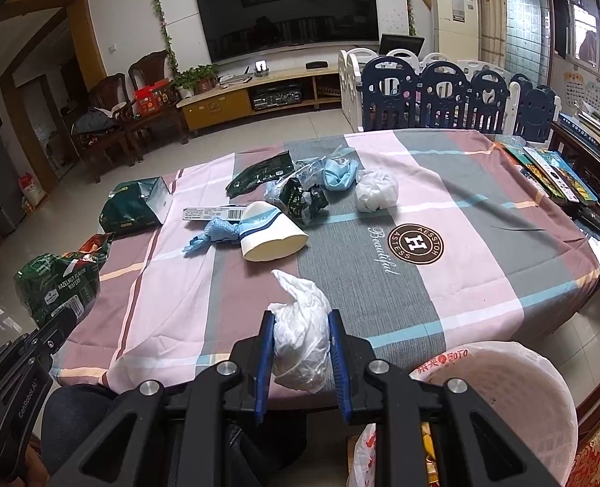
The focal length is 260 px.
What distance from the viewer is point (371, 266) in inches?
13.09

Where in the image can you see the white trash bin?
[515,401]

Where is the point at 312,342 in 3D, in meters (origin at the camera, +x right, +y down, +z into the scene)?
(0.005, 0.043, 0.108)

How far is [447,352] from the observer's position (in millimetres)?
224

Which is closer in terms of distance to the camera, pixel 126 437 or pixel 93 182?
pixel 126 437

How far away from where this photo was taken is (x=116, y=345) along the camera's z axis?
0.950 ft

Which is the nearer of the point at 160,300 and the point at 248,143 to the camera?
the point at 160,300

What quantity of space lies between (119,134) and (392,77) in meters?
2.410

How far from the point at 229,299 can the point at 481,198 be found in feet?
1.449

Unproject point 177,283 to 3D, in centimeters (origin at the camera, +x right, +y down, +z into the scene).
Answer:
(-18.4, 5.8, 35.8)

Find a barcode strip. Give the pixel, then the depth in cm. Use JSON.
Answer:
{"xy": [214, 213], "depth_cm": 41.5}

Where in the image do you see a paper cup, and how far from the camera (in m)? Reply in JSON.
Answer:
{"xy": [272, 236], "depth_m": 0.348}

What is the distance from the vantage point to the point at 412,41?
1.837 m

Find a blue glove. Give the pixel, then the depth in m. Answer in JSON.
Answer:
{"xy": [216, 234], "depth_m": 0.383}

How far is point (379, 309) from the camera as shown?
0.286m

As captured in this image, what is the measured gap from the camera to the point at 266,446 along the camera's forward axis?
0.883 feet

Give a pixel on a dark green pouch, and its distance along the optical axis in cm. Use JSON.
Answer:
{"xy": [261, 175], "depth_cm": 49.5}

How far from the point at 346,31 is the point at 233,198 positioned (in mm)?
2510

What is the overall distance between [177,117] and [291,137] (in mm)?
1141

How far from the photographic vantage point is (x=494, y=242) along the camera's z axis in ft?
1.054

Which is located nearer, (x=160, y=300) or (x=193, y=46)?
(x=160, y=300)

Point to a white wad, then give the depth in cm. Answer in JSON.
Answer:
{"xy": [375, 189], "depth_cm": 36.5}

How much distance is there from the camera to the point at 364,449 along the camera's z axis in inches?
6.86
